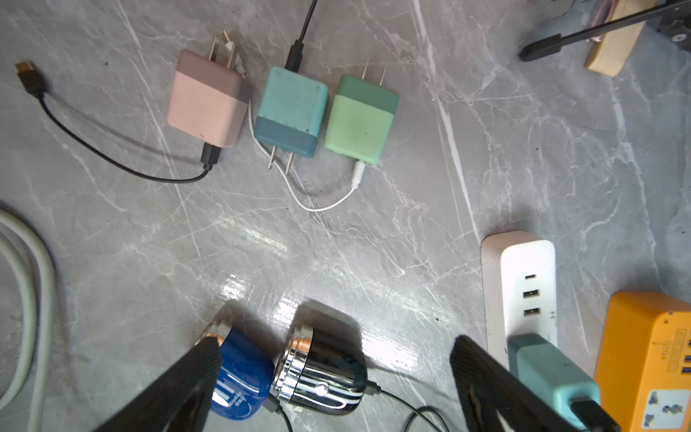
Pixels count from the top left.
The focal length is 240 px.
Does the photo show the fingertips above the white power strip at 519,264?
No
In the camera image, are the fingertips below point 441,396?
No
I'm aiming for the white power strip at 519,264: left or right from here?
Right
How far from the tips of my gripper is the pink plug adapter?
15.7 cm
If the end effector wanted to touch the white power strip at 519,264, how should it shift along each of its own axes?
Right: 13.3 cm / down: 2.4 cm / forward: 7.9 cm
